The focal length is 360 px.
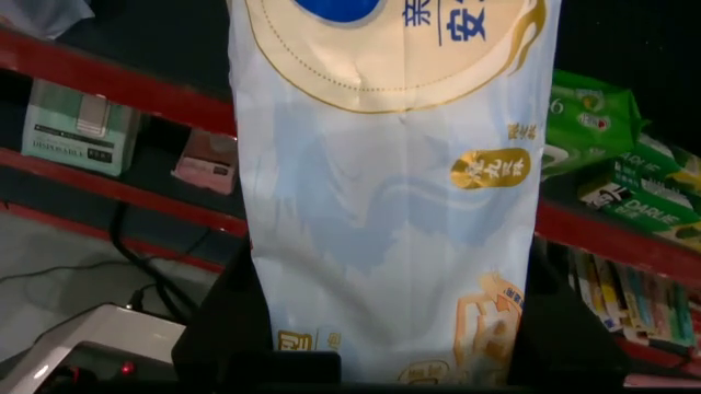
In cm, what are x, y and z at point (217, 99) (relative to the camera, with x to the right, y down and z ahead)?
(-12.7, -9.8, 35.0)

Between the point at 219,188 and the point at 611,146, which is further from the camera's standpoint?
the point at 219,188

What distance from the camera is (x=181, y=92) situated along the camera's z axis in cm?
35.1

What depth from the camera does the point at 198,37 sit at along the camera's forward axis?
14.62 inches

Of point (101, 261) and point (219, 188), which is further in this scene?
point (101, 261)

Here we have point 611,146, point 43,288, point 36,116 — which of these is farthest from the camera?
point 43,288

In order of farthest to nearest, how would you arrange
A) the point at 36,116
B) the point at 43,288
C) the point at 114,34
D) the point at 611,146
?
the point at 43,288 > the point at 36,116 > the point at 114,34 > the point at 611,146

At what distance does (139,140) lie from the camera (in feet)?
2.392

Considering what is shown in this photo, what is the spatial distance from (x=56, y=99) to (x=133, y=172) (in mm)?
181

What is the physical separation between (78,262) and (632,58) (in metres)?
1.323

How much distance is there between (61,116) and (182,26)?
46.2 cm

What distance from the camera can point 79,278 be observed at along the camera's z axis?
1.025 meters

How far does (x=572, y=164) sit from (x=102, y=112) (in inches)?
29.66

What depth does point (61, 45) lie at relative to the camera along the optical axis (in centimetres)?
34.5

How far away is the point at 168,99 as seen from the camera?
35.7cm

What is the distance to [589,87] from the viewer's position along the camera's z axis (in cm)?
29.6

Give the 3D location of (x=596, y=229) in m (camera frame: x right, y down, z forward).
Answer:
(0.258, 0.030, 0.373)

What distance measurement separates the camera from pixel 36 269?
39.87 inches

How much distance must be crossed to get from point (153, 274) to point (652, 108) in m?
1.189

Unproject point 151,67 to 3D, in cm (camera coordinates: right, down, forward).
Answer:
(-19.2, -13.0, 35.1)

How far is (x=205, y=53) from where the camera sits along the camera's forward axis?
366 millimetres

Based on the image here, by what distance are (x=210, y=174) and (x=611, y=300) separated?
858 millimetres
